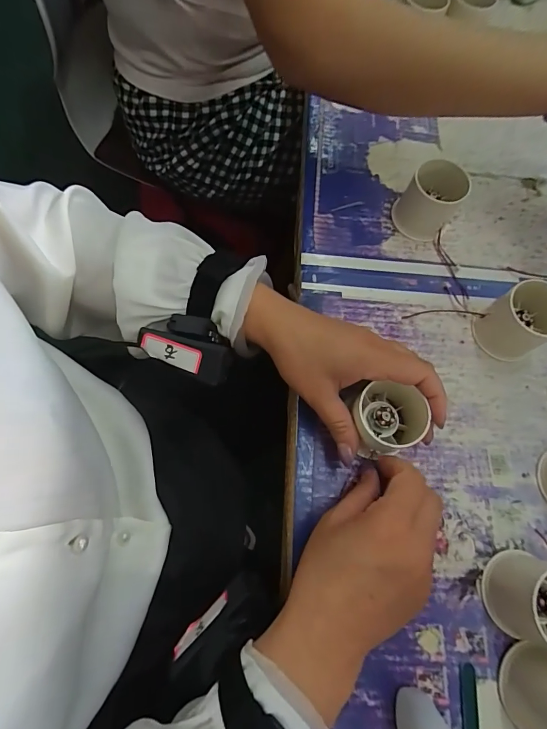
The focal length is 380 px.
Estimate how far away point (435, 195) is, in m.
0.333
